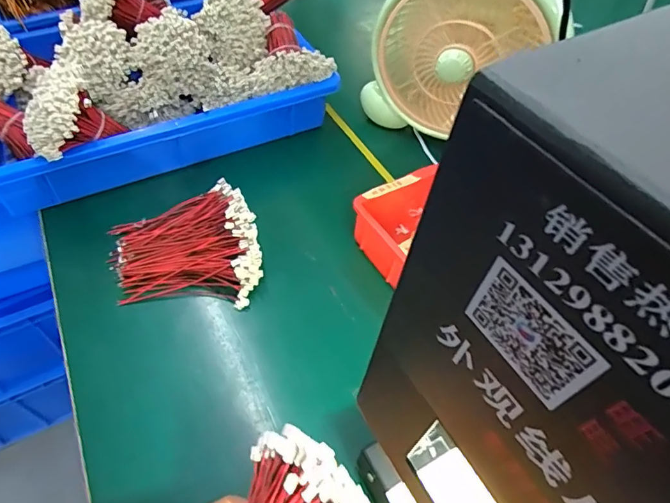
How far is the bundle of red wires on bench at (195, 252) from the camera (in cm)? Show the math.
Edge pixels: (110, 255), (262, 255)
Real span ≈ 15.6 cm
Apparent span = 262 - 110 = 152 px
Focal length ≈ 460 px
Depth = focal length × real span / apparent span = 460 × 15.6 / 152 = 47.2 cm
